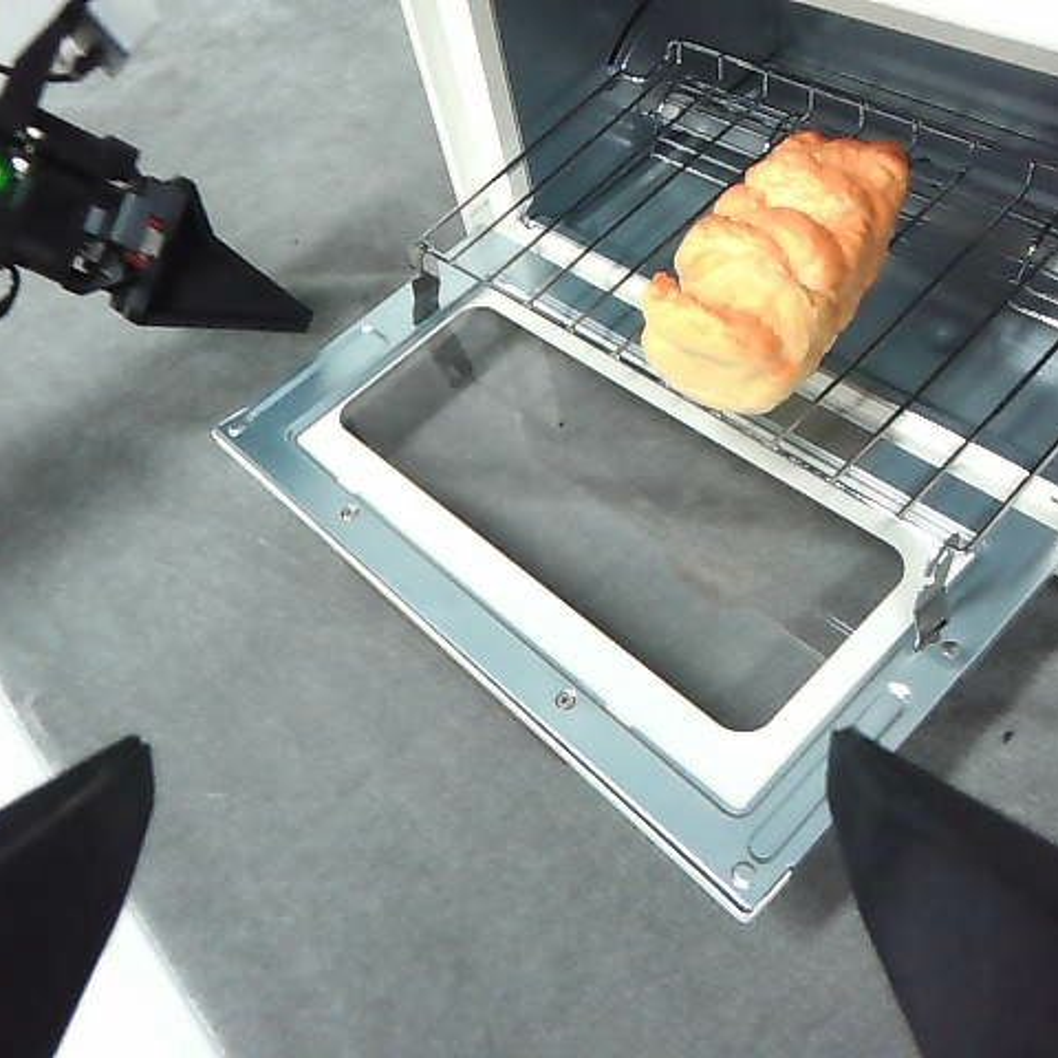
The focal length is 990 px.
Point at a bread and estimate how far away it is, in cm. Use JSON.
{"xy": [776, 265], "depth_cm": 31.9}
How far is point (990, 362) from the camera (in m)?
0.398
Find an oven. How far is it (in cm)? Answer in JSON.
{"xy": [688, 589], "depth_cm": 39.5}
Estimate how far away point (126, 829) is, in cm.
11.3
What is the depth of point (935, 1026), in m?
0.099
